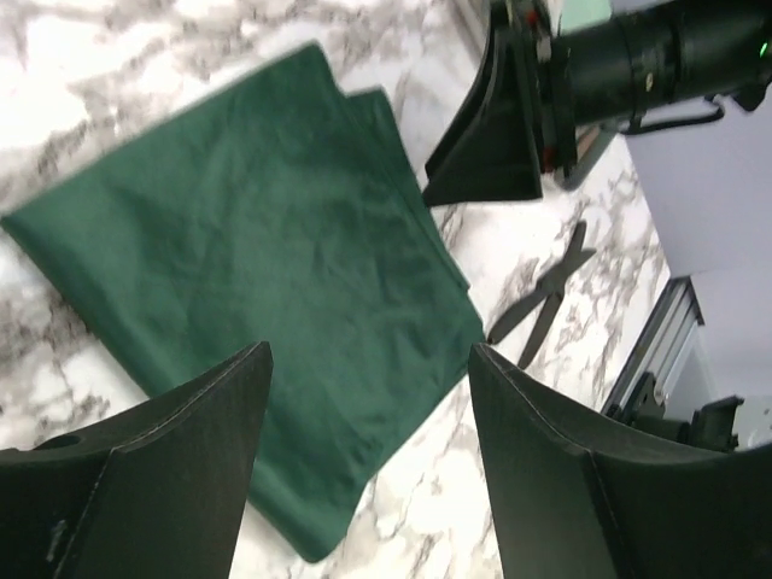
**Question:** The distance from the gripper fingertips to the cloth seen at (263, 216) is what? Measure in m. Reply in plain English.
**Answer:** The straight-line distance between the gripper tips and the cloth is 0.177 meters.

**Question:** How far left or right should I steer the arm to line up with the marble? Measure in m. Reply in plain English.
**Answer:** Seen from the wrist camera, the marble is offset from the fingertips by 0.146 meters to the left.

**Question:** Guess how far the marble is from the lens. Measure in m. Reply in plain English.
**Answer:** The depth at the marble is 0.242 meters.

